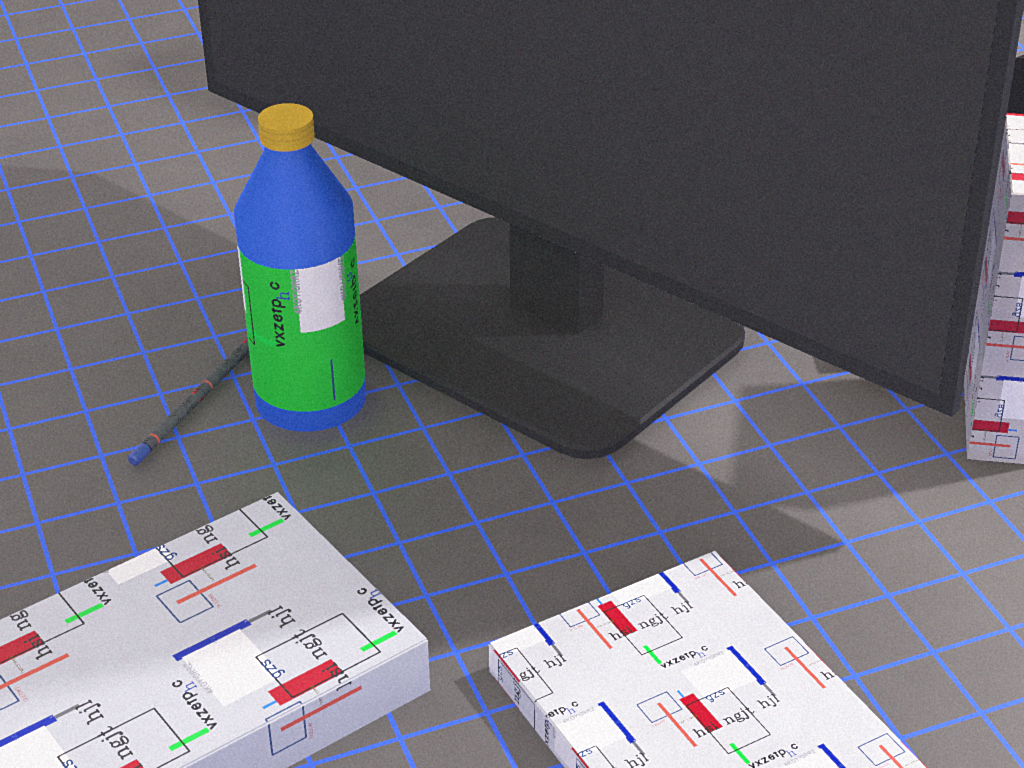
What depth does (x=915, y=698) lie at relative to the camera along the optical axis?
0.98m

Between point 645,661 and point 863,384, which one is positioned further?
point 863,384

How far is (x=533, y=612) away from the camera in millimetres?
1037

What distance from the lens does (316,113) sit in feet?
4.16

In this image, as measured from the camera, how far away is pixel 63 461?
1141 mm

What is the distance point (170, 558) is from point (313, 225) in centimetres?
20.0

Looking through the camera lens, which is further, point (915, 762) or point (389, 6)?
point (389, 6)

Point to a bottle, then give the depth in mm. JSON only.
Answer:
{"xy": [300, 280], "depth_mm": 1096}

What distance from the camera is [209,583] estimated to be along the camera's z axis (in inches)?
39.55

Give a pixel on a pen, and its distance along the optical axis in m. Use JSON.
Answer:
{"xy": [188, 404], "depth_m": 1.172}

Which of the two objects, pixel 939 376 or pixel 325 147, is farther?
pixel 325 147

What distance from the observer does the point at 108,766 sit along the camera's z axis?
2.975 feet

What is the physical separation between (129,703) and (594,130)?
41.2 cm

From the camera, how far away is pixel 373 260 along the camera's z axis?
1.31 m

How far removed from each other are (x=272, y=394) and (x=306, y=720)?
0.26m

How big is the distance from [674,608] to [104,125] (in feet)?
2.17

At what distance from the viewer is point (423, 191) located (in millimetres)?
1375

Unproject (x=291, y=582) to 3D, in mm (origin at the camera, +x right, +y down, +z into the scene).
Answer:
(-113, 101, 1004)

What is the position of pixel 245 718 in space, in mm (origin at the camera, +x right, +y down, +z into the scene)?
(-126, 158, 930)
